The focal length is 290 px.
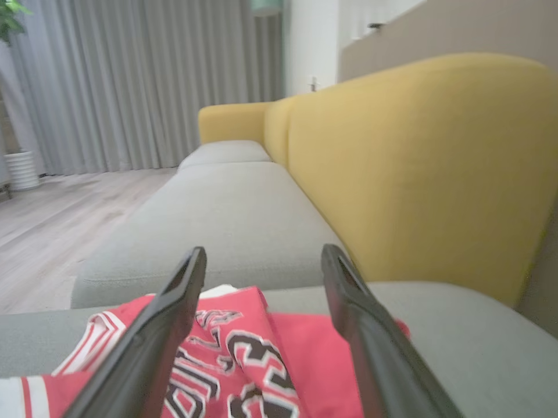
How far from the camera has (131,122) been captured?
328.7cm

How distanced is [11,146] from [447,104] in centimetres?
354.4

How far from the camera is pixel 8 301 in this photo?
0.966 meters

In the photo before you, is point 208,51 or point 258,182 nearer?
point 258,182

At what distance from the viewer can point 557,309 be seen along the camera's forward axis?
517 millimetres

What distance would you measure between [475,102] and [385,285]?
0.979 ft

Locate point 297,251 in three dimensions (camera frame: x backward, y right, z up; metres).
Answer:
(-0.567, 0.037, -0.084)

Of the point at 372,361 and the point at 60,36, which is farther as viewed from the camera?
the point at 60,36

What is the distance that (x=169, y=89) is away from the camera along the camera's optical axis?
3.262 m

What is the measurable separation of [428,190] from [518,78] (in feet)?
0.670

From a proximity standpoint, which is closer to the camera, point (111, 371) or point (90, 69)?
point (111, 371)

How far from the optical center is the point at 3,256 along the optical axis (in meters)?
1.301

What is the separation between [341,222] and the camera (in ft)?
2.270

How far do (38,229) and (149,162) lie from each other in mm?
1944

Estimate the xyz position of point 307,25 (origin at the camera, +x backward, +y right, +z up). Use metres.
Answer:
(-2.200, 0.206, 1.336)

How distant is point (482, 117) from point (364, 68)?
3.322ft

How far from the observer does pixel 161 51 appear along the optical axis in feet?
10.319

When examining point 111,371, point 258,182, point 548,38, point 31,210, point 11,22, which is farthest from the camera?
point 11,22

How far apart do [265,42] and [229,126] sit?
1.274 meters

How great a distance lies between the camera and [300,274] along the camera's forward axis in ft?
1.779

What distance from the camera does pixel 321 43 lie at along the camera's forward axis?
1900 millimetres

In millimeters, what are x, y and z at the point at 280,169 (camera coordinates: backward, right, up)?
(-1301, 5, 176)

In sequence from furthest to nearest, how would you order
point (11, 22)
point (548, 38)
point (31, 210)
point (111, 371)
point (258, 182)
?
point (11, 22) → point (31, 210) → point (258, 182) → point (548, 38) → point (111, 371)
